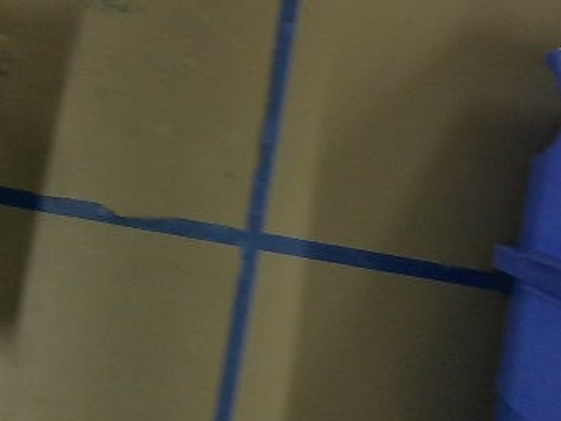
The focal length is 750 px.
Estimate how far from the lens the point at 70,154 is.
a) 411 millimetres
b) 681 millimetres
a) 411 millimetres
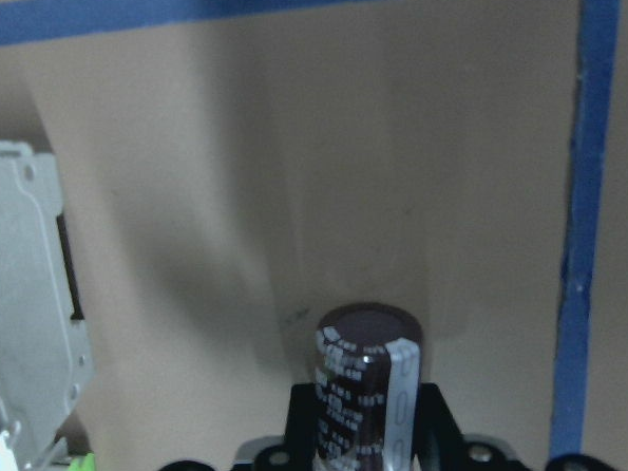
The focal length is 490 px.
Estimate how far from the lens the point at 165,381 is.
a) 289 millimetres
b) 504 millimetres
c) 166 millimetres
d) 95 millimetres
c) 166 millimetres
